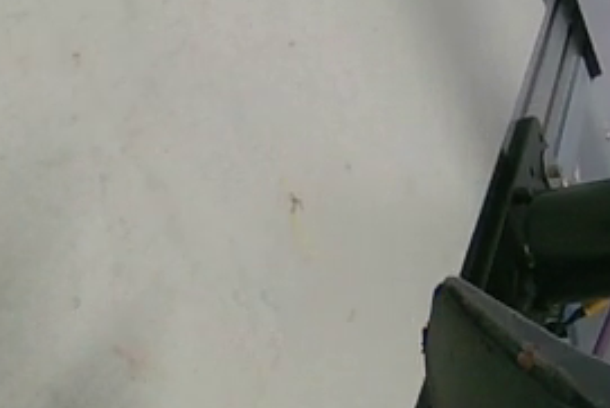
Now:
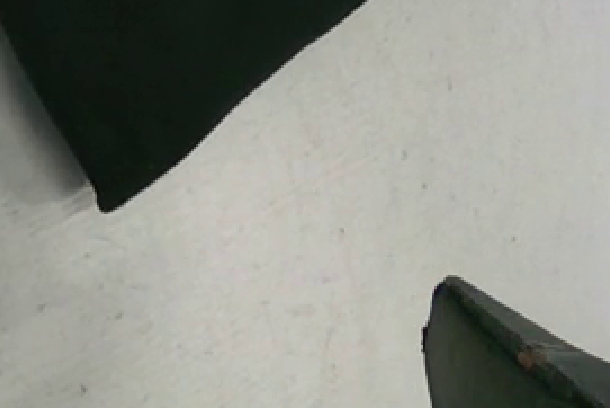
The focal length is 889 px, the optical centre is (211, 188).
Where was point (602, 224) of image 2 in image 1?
[381, 18]
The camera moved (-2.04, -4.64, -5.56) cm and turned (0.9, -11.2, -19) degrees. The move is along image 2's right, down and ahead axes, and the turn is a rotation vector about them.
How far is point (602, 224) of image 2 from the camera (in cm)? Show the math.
Match in image 1: (381, 18)
Lens distortion: small
Corrected for the turn = (381, 18) rotated by (-0.9, 11.2, 19) degrees = (615, 120)
Shift in y = 120 - 224 = -104 px
Pixels from centre = 120 - 188 = -68 px
Depth = (focal length × move down - pixels from centre × move ahead) / shift = (889 × (-4.64) - (-68) × (-5.56)) / (-104) = (-4124.96 - 378.08) / (-104) = -4503.04 / (-104) = 43.3 cm
